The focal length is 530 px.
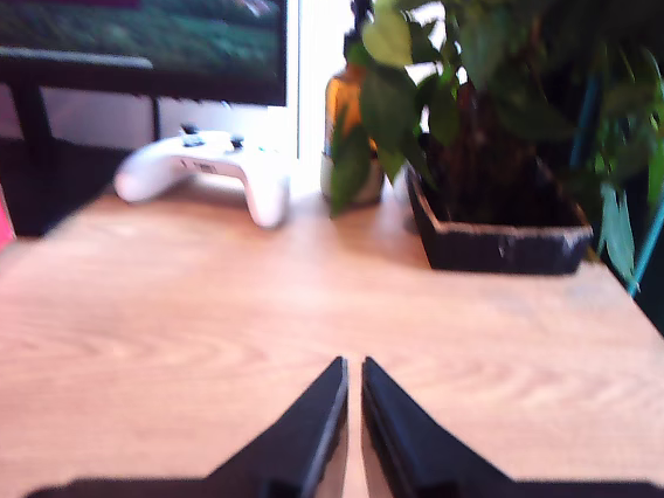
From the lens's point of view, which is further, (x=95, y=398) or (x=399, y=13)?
(x=399, y=13)

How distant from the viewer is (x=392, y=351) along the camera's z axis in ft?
1.068

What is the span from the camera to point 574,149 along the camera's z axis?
495mm

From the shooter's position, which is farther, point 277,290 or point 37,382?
point 277,290

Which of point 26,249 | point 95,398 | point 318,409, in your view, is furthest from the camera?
point 26,249

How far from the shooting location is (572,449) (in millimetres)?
267

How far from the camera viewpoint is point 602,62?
1.211 ft

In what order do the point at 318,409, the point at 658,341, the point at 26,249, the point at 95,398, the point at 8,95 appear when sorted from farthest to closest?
the point at 8,95, the point at 26,249, the point at 658,341, the point at 95,398, the point at 318,409

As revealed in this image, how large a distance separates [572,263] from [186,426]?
292 millimetres

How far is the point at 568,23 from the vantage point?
33.0 cm

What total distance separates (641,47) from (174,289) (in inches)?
13.50

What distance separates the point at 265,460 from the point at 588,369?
11.35 inches

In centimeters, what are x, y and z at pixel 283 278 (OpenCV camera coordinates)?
(-3.5, 2.2, 38.8)

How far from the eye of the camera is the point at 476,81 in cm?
31.7

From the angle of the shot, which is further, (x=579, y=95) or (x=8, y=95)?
(x=8, y=95)

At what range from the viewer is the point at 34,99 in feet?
1.662

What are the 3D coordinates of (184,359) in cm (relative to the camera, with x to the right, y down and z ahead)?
(-8.6, 6.5, 31.3)

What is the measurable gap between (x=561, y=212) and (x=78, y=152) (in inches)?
18.42

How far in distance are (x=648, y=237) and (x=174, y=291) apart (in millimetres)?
426

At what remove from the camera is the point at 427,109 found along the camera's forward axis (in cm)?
38.9

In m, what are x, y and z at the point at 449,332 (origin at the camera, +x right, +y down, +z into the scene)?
(0.076, 0.054, 0.343)

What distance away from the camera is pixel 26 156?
1.765 feet

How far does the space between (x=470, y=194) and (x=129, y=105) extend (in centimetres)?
35.3
